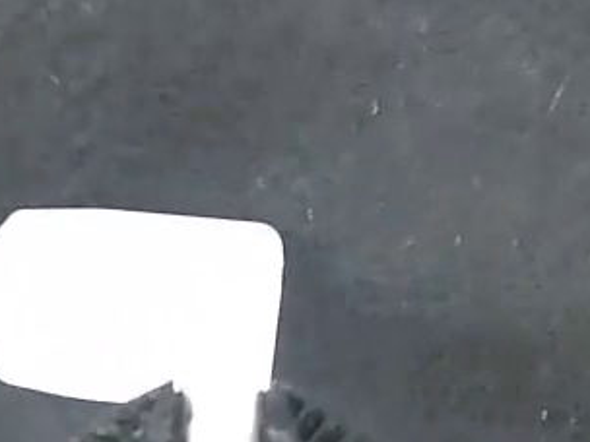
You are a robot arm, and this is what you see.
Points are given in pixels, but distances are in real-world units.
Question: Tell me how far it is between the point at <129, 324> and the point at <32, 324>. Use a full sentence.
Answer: The estimated distance from the point at <32, 324> to the point at <129, 324> is 2.0 cm.

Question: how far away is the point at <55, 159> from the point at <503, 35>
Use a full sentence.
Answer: Measured point to point, the point at <503, 35> and the point at <55, 159> are 7.8 cm apart.

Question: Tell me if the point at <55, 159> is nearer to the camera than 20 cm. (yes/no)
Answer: yes

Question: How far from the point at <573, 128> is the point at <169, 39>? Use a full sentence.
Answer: Going straight from the point at <169, 39> to the point at <573, 128> covers 7.0 cm.

